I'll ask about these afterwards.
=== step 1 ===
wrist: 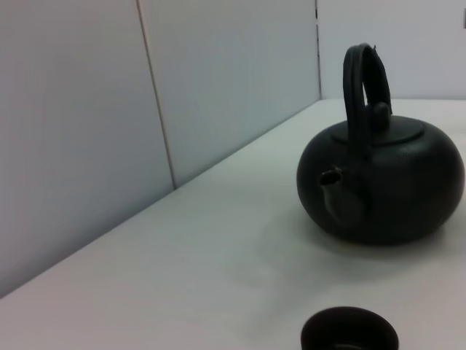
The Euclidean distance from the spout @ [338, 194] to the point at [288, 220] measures 0.13 metres.
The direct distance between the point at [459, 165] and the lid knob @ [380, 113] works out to 0.07 metres.
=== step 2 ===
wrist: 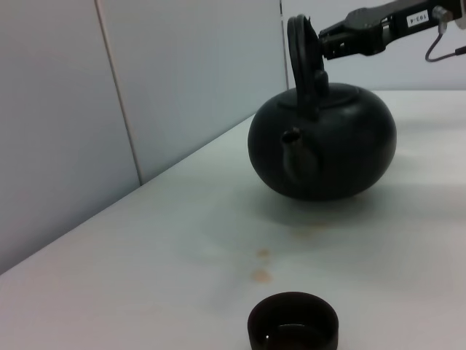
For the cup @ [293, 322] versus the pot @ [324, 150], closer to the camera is the cup.
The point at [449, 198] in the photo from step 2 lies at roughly 0.40 metres from the camera.
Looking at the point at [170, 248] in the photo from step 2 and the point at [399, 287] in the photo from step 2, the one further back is the point at [170, 248] in the photo from step 2.
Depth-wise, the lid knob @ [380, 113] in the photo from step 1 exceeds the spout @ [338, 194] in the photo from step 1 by 0.05 metres.
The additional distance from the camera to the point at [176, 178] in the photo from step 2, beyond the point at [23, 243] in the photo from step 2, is 0.11 metres.
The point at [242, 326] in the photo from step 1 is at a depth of 0.30 metres.
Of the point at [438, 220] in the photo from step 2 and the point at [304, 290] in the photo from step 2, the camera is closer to the point at [304, 290] in the photo from step 2.
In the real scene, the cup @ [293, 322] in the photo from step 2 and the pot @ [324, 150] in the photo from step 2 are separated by 0.14 metres, point to point.
